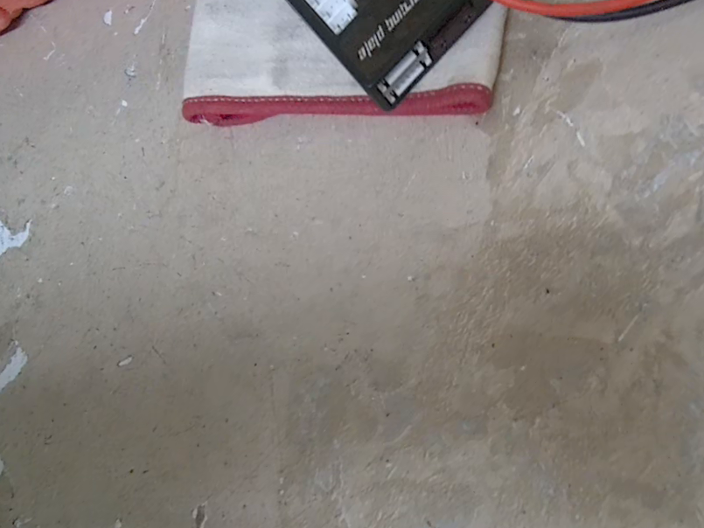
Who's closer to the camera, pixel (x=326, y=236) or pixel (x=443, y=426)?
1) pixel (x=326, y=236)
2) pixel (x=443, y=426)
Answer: 2)
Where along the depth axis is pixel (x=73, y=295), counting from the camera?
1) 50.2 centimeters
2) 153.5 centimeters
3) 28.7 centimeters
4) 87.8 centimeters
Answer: 3)
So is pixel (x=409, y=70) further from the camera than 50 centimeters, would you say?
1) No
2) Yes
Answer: 1)
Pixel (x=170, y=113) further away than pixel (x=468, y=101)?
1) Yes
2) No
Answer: 1)
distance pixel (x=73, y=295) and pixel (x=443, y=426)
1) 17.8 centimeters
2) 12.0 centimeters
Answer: 1)
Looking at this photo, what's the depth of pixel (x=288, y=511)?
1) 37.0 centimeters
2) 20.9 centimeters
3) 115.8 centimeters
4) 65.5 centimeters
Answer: 2)
